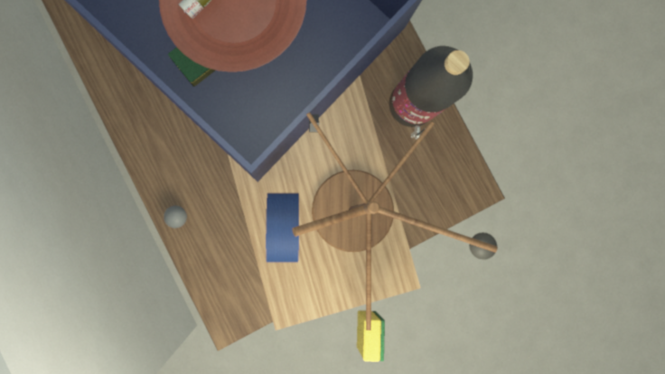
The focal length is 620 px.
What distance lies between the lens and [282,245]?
907mm

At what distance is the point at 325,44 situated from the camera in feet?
3.79

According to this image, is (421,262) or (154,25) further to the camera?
(421,262)

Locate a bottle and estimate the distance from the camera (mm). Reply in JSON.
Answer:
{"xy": [431, 86], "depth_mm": 910}

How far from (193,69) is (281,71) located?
0.525ft

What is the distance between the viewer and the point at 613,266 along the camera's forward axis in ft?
6.69

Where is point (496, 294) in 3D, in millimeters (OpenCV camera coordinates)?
(518, 341, 2004)

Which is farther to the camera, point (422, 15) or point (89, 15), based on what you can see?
point (422, 15)

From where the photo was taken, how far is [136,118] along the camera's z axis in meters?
1.12

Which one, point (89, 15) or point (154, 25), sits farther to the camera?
point (154, 25)

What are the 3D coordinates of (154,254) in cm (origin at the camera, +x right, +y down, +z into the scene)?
(-52.6, 19.9, 184.2)

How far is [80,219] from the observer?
132.3 cm

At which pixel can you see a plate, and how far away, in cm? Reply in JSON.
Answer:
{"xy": [240, 4], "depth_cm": 106.6}

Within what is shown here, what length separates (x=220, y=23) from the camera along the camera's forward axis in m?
1.06

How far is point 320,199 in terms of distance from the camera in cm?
112.8

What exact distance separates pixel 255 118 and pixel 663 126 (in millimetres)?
1546

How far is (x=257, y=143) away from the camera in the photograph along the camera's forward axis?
3.727 feet

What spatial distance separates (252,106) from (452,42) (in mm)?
1097

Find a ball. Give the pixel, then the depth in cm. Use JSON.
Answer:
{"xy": [480, 250], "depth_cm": 90.7}

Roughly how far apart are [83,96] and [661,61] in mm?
1882
